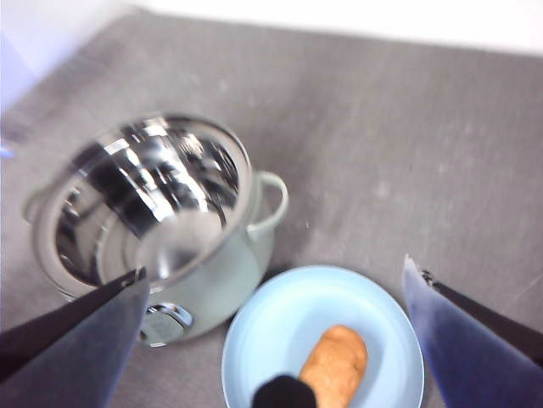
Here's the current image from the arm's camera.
how much to nudge the hand left or right for the steamer at pixel (247, 256)
A rough figure will do. Answer in a sentence.
I'd say 3 cm to the left.

how much further does the gripper need to advance to be level with the steamer at pixel (247, 256)
A rough figure will do. Tell me briefly.
Roughly 23 cm.

